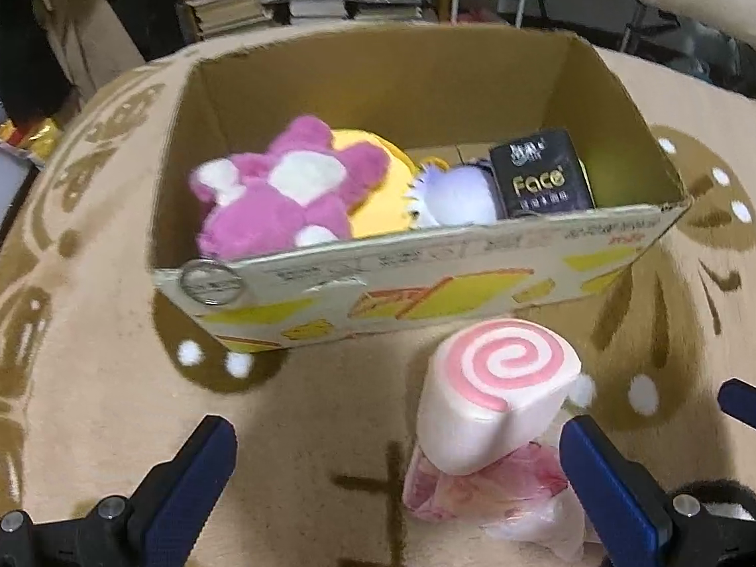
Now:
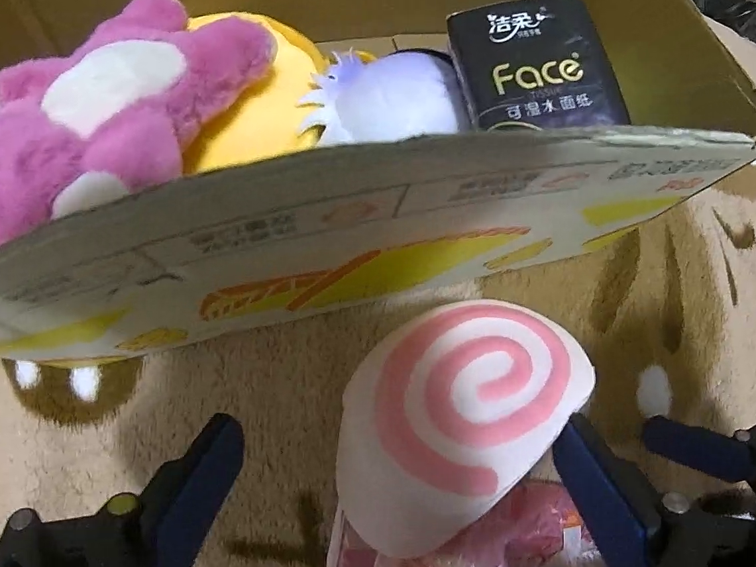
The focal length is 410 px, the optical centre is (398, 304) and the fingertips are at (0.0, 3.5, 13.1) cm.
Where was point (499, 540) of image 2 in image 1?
[521, 472]
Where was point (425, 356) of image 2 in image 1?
[473, 343]
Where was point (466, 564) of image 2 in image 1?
[498, 486]
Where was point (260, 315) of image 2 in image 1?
[378, 320]
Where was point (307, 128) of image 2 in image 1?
[408, 212]
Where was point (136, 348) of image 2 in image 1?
[293, 338]
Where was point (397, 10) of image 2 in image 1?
[459, 127]
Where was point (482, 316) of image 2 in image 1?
[509, 326]
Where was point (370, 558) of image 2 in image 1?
[435, 480]
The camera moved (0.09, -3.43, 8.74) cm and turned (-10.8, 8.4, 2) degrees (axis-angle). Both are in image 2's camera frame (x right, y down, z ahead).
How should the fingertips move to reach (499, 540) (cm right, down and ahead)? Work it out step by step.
In image 1: (521, 472)
Lens distortion: too large to triangulate
Estimated depth ≈ 12.0 cm
Right of the camera ≈ 3.4 cm
Down from the camera ≈ 8.0 cm
Offset = (right, down, depth) − fingertips = (3.4, 8.0, 12.0) − (0.0, 3.5, 13.1) = (3.4, 4.5, -1.1) cm
Between the fingers? no
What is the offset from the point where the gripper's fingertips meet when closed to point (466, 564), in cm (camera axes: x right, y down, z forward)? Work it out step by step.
In image 1: (498, 486)
Lens distortion: too large to triangulate
Estimated depth ≈ 11.5 cm
Right of the camera ≈ 2.2 cm
Down from the camera ≈ 8.6 cm
Offset = (right, down, depth) − fingertips = (2.2, 8.6, 11.5) − (0.0, 3.5, 13.1) = (2.2, 5.1, -1.6) cm
Between the fingers? no
